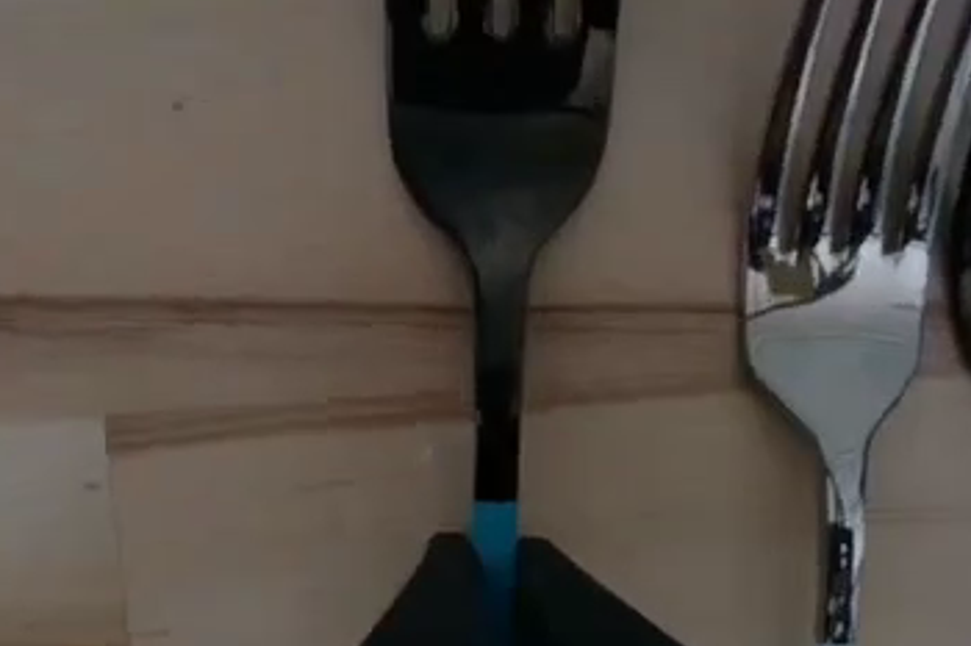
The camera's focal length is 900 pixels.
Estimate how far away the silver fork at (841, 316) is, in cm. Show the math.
Physical size ≈ 2.1 cm
Edges: (744, 297), (921, 332)
Size in pixels = √((921 − 744)² + (332 − 297)²) = 180 px
Depth = focal length × physical size / size in pixels = 900 × 2.1 / 180 = 10.5 cm
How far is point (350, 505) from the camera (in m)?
0.112
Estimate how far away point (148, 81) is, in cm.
10.3
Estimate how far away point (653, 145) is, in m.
0.105
